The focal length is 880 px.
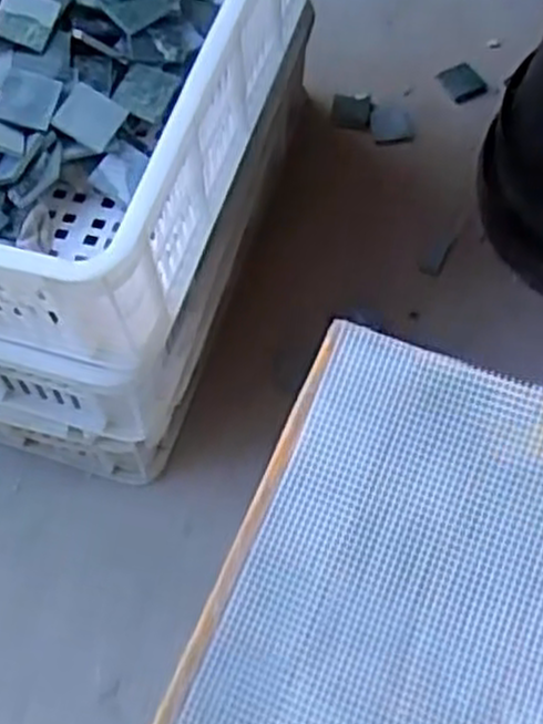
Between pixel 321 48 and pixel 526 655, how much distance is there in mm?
947

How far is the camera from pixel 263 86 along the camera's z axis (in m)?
0.78

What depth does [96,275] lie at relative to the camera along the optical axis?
540 mm

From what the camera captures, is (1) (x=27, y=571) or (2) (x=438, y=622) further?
(1) (x=27, y=571)

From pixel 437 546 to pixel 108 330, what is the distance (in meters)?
0.28

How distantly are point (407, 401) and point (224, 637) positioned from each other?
17.7cm

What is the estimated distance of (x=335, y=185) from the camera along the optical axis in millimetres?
1089

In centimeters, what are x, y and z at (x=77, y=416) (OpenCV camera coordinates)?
(-18.2, 5.1, 80.2)

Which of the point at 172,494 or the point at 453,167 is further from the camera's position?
the point at 453,167

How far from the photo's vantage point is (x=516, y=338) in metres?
1.03

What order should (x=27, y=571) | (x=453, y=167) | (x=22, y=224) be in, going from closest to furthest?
(x=22, y=224), (x=27, y=571), (x=453, y=167)

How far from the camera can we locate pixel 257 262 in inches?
41.30

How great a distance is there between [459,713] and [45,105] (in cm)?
54.3

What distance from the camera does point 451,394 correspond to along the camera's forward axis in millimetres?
540

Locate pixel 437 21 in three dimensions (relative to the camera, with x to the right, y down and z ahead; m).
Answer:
(0.219, -0.457, 1.200)

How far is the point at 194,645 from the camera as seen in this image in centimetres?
50.5

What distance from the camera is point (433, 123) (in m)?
1.16

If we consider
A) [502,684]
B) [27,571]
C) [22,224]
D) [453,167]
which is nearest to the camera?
[502,684]

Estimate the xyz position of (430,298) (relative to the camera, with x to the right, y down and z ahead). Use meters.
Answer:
(0.183, -0.075, 1.049)

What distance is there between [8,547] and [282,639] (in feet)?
1.58

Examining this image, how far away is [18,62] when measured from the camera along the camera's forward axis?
71.3 cm
